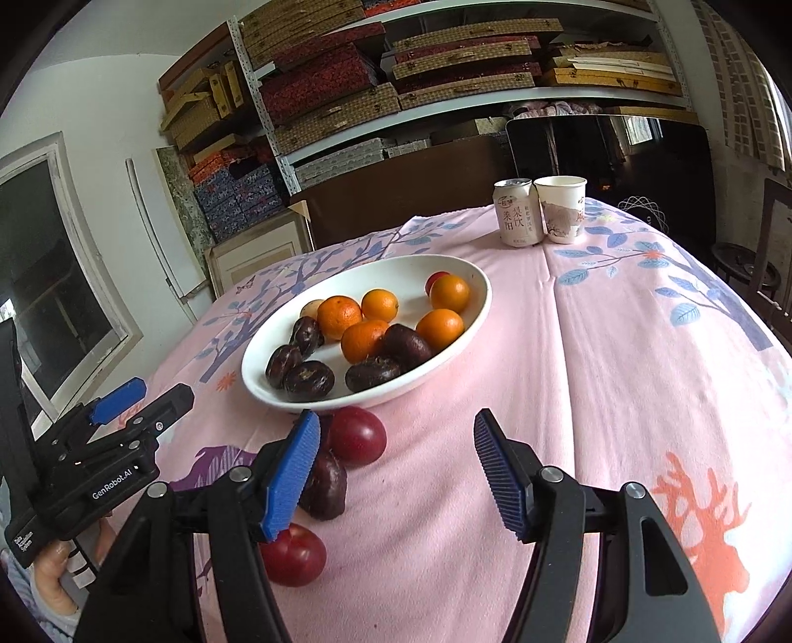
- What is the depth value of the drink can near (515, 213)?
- 35.6 cm
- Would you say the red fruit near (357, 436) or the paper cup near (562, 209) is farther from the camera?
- the paper cup
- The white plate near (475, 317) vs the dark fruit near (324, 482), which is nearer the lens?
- the dark fruit
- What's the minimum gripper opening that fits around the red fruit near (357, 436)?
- 3.7 cm
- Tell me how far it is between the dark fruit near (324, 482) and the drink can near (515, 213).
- 37.2 cm
